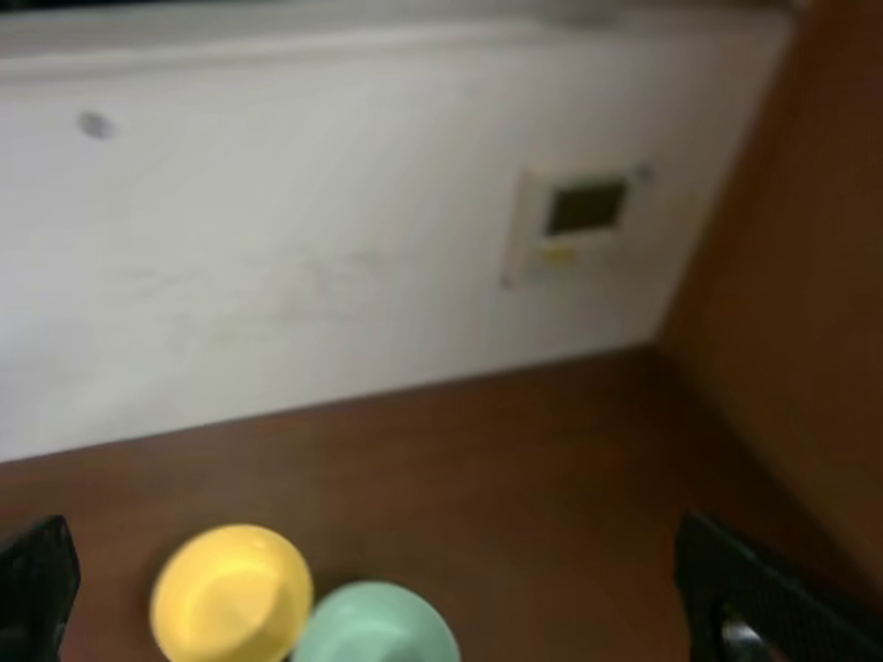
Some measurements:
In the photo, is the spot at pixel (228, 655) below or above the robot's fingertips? below
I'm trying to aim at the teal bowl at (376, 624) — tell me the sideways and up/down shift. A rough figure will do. right 10 mm, down 342 mm
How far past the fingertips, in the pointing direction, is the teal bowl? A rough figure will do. 263 mm
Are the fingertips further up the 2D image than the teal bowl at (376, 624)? yes
